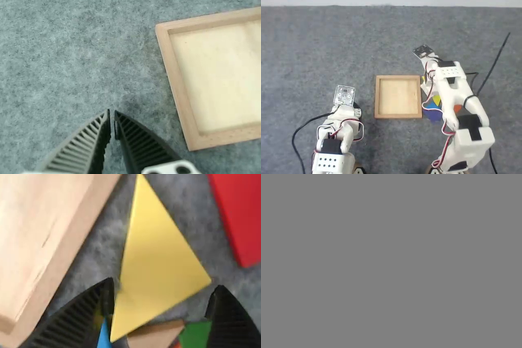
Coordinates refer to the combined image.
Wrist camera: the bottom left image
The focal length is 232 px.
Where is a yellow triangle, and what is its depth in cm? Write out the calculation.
Pixel: (158, 255)
Edge pixels: (123, 256), (204, 269)
Size in pixels = √((204 − 123)² + (269 − 256)²) = 82 px
Physical size ≈ 4.2 cm
Depth = focal length × physical size ÷ size in pixels = 232 × 4.2 ÷ 82 = 11.9 cm
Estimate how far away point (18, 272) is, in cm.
12.7
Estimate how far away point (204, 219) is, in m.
0.118
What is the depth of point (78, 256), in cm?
12.6
